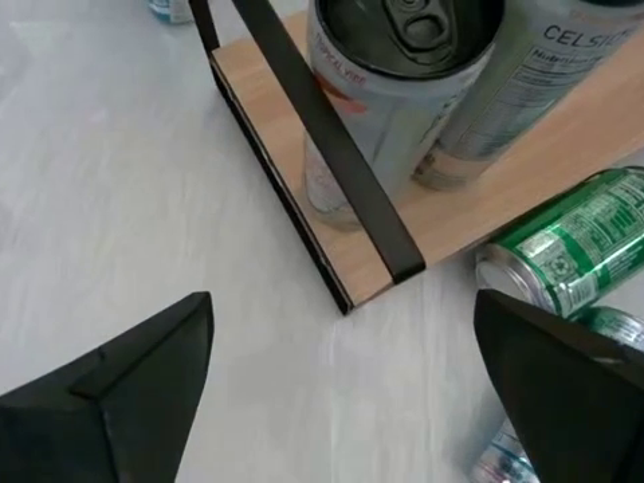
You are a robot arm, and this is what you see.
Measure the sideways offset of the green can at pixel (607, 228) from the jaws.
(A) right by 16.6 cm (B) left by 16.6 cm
A

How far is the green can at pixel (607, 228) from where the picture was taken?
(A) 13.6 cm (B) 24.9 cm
B

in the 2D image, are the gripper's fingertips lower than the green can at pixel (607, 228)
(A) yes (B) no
A

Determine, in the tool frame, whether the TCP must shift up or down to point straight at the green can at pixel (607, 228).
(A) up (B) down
B

